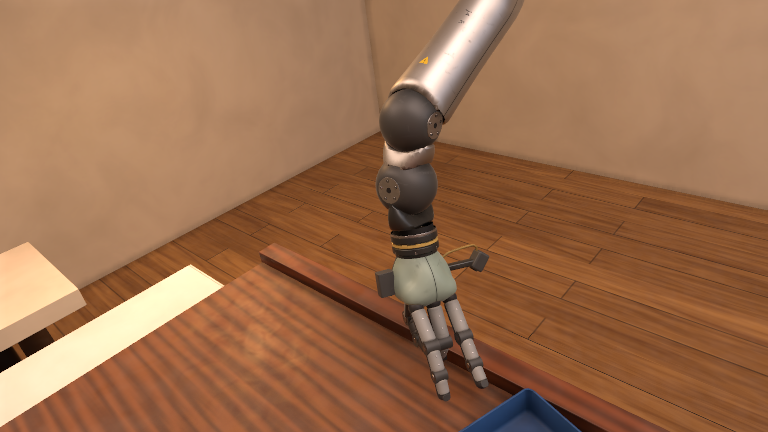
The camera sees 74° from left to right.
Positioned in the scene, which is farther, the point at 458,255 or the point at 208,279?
the point at 458,255

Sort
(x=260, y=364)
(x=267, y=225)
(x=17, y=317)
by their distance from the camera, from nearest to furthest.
(x=260, y=364) < (x=17, y=317) < (x=267, y=225)

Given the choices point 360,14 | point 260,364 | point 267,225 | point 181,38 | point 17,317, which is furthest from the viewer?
point 360,14

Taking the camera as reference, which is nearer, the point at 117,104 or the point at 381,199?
the point at 381,199

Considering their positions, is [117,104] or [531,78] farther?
[531,78]

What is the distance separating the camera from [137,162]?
2.444 m

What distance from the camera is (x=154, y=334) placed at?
0.848m

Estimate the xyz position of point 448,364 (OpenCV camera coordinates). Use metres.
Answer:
(0.091, 0.209, 0.714)

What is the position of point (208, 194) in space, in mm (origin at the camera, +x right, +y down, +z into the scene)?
(-962, -118, 2776)

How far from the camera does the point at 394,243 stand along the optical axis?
62.7 centimetres

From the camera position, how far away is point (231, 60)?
2671mm

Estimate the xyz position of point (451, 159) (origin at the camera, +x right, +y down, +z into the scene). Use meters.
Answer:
(0.417, -0.349, 3.124)

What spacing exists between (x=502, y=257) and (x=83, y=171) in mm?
1906

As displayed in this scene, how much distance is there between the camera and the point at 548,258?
2.158 metres

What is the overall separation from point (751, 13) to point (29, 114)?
2914mm

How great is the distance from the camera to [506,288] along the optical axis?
6.644 feet

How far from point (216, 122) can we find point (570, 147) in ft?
6.282

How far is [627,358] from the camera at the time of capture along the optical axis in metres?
1.654

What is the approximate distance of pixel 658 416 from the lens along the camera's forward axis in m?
1.462

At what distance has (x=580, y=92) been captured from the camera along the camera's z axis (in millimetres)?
2582

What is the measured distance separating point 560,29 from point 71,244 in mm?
2540

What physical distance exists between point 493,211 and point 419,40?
1242 millimetres

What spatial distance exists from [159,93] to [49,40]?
48.8 cm
